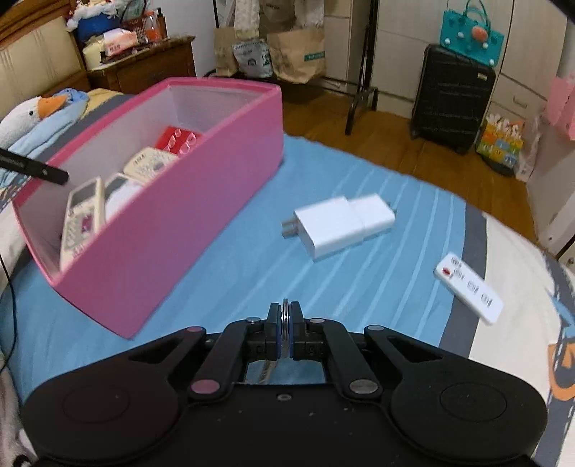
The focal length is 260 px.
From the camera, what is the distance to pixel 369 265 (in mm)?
246

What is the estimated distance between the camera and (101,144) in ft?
0.925

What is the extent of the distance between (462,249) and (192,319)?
0.289 meters

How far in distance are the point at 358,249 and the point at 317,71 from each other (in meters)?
1.370

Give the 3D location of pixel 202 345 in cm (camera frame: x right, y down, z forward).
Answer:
(-2.7, 3.2, 8.4)

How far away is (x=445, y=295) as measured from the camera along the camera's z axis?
218 mm

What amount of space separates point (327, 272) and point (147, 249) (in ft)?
0.512

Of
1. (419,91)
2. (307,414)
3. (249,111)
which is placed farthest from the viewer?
(419,91)

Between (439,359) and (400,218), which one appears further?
(400,218)

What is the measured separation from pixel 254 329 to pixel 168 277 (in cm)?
15.7

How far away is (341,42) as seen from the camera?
1.208 meters

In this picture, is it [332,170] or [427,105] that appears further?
[427,105]

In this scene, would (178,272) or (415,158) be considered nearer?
(178,272)

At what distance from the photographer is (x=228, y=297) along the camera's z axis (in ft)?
0.760

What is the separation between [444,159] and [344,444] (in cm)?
141.0

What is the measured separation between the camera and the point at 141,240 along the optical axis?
18.2 cm

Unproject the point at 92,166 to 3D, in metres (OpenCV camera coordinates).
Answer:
(-0.258, -0.114, 0.282)

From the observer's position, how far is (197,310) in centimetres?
22.6

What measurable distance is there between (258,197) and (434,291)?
218 millimetres

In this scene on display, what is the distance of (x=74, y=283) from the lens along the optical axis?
0.453 feet

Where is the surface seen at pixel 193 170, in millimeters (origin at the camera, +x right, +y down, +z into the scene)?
(-72, -65, 199)

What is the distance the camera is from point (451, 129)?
1.060m

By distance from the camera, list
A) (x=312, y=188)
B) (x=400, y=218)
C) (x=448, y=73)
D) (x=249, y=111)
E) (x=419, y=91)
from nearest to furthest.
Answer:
(x=249, y=111) → (x=400, y=218) → (x=312, y=188) → (x=448, y=73) → (x=419, y=91)
